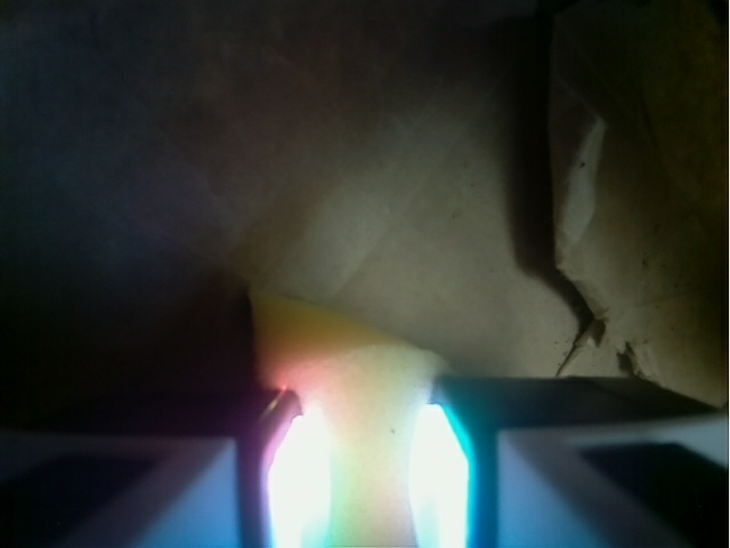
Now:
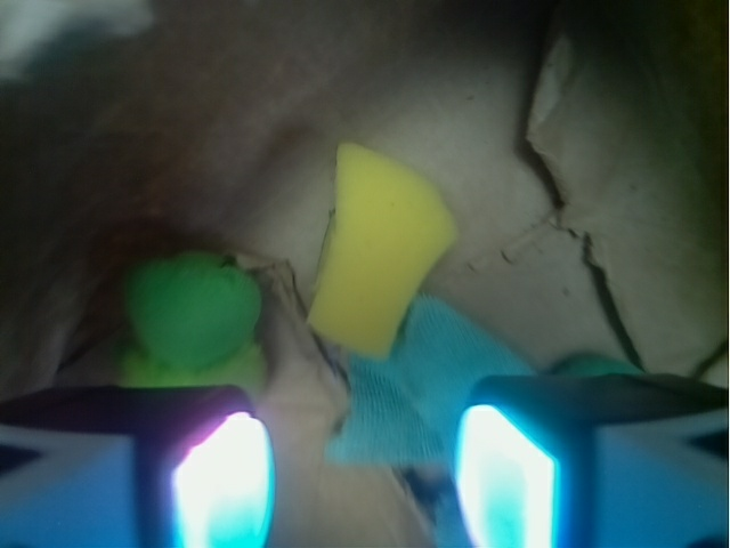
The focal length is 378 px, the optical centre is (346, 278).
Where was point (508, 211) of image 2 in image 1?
[533, 347]
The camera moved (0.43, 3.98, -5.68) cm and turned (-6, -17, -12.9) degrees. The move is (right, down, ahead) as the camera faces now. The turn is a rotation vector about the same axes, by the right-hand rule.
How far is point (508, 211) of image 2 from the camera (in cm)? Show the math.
Same point in image 1: (533, 347)
Lens distortion: small
Without the rotation = (533, 347) rotated by (6, 17, 12.9) degrees = (673, 379)
Parallax in y = 379 - 211 = 168 px
Pixels from centre = 379 - 278 = 101 px
Depth = (focal length * move down - pixels from centre * move ahead) / parallax = (378 * 3.98 - 101 * (-5.68)) / 168 = (1504.44 - (-573.68)) / 168 = 2078.12 / 168 = 12.4 cm
